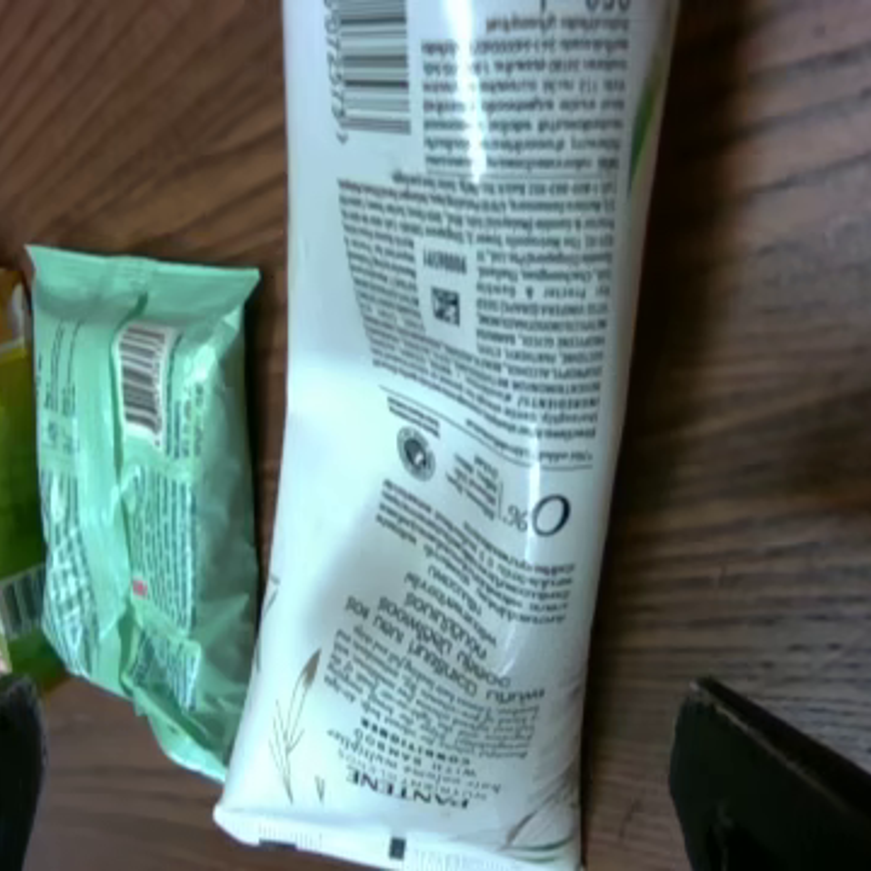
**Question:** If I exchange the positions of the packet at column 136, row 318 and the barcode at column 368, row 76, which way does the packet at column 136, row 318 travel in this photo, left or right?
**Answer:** right

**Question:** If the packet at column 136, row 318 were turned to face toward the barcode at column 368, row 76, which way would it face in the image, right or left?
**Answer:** right

